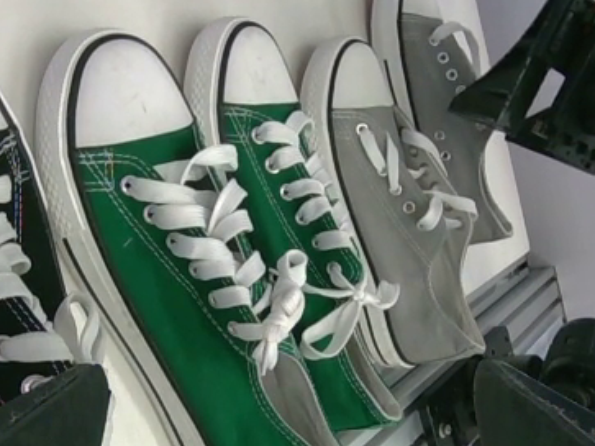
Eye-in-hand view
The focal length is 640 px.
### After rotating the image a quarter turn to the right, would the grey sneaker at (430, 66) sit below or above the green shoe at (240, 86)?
Below

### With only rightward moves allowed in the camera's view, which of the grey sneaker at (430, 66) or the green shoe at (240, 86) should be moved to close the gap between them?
The green shoe

